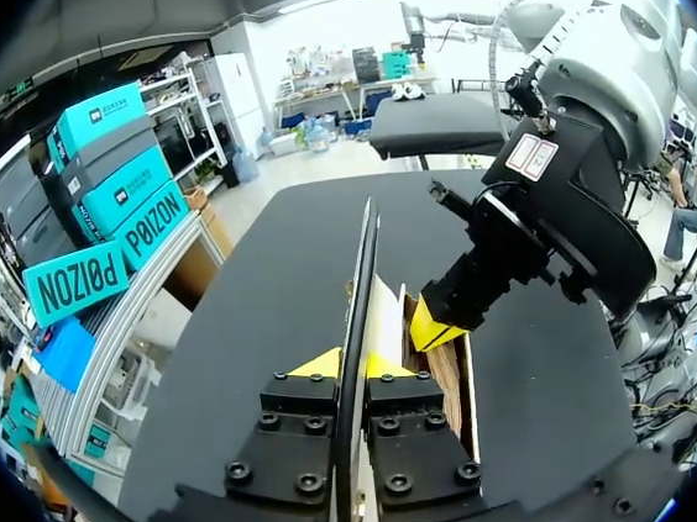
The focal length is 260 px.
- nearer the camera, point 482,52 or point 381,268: point 381,268
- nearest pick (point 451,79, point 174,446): point 174,446
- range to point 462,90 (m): 3.4
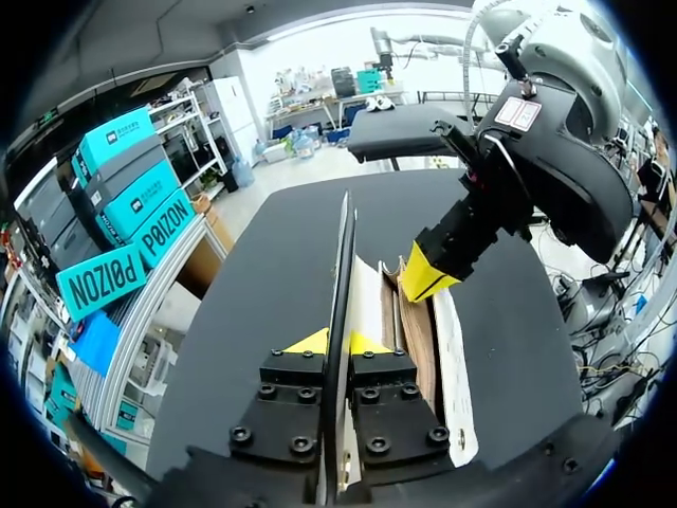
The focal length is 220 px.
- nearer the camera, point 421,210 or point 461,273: point 461,273
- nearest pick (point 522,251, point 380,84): point 522,251
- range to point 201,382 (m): 0.3
